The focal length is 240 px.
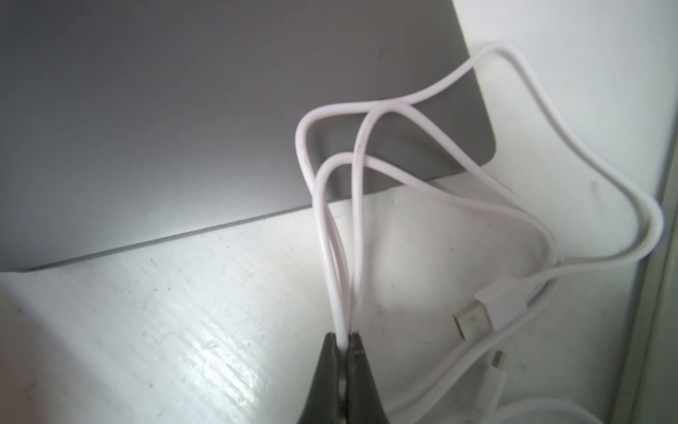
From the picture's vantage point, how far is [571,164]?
0.127 m

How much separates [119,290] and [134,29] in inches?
4.16

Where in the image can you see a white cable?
(339, 305)

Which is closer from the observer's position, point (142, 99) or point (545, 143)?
point (142, 99)

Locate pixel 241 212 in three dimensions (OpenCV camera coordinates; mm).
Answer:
(-40, 1, 98)

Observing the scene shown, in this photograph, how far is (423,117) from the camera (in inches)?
4.27

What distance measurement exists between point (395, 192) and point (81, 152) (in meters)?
0.134

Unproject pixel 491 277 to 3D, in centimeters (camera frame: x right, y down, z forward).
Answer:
(7.3, 3.0, 11.4)

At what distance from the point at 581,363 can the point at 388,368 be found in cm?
9.4

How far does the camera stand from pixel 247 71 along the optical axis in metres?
0.107

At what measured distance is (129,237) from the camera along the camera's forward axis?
3.65 inches

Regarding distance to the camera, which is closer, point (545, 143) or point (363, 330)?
point (363, 330)

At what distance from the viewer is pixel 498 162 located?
12.3 cm

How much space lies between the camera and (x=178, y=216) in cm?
9.6

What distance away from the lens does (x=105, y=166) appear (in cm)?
9.6

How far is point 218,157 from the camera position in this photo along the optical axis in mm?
101
